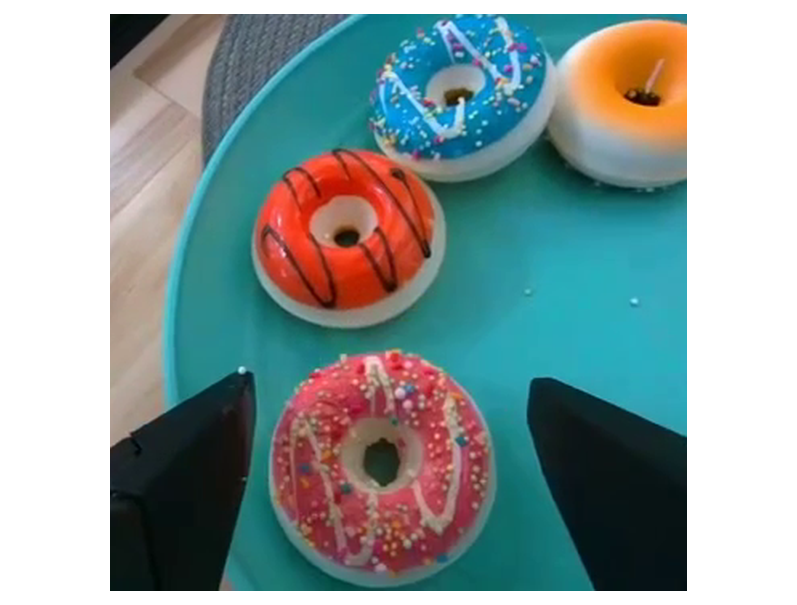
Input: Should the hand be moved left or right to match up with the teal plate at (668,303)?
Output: Right
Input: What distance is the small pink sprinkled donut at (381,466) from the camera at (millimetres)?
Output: Roughly 116mm
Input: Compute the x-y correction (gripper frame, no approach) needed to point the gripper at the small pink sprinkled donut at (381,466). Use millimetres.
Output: Left: 4mm, down: 18mm
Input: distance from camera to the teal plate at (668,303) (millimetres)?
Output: Roughly 129mm
